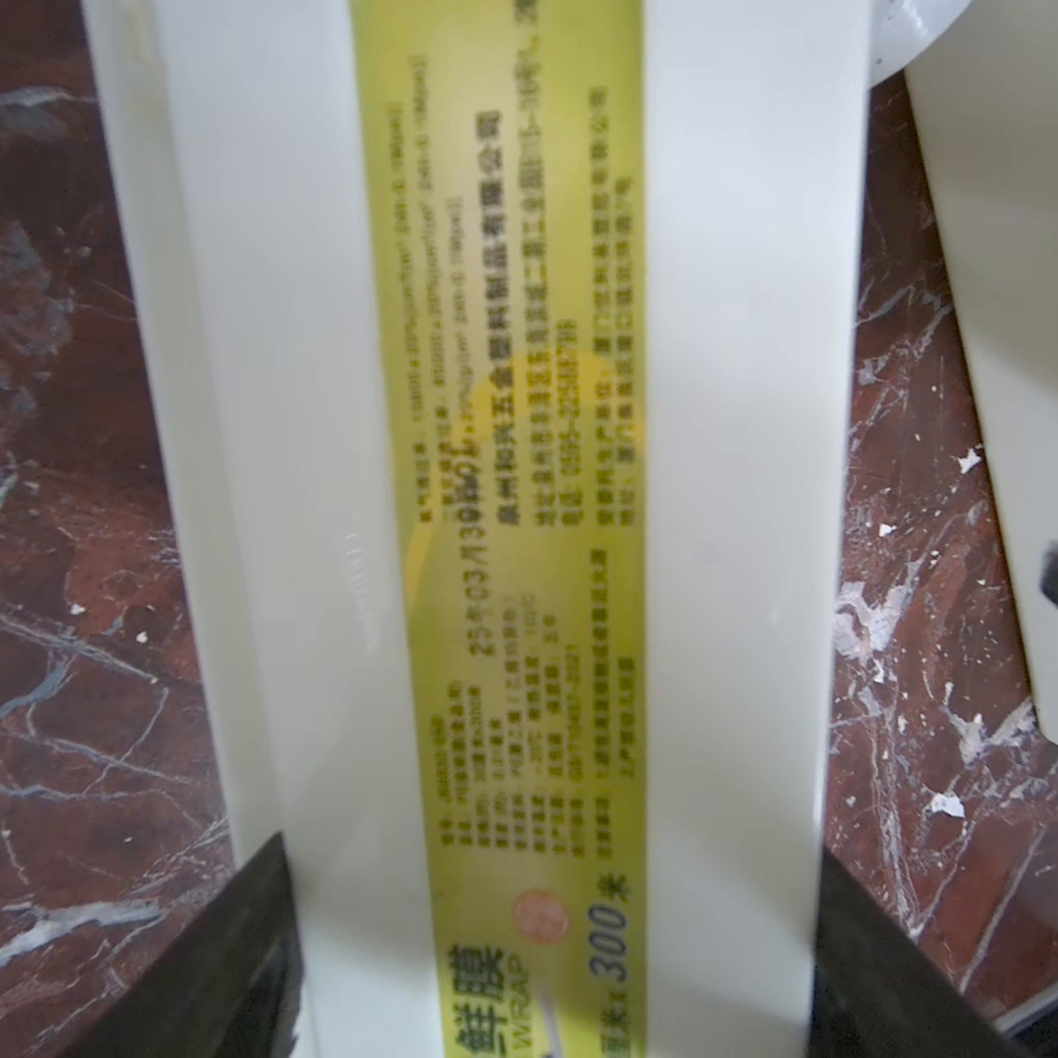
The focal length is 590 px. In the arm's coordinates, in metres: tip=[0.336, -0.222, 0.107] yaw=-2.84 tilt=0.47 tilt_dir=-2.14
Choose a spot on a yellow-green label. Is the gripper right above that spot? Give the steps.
Yellow-green label: pixel (499, 85)
Spot straight below the gripper: (546, 861)
Gap right in the image ≈ -0.010 m
Gap up in the image ≈ 0.098 m
Image right, in the arm's axes = (cos(yaw), sin(yaw)) = (cos(-2.84), sin(-2.84)) = (-0.955, -0.297)
Image up, in the arm's axes = (-sin(yaw), cos(yaw)) = (0.297, -0.955)
Move = gap right * image right + gap up * image up = -0.010 * (-0.955, -0.297) + 0.098 * (0.297, -0.955) = (0.039, -0.091) m
Target = tip + move = (0.336, -0.222) + (0.039, -0.091) = (0.375, -0.313) m
Length of the move = sqrt(0.039^2 + (-0.091)^2) = 0.099 m
Lined up (within 0.02 m)? 0.099 >= 0.02, so no
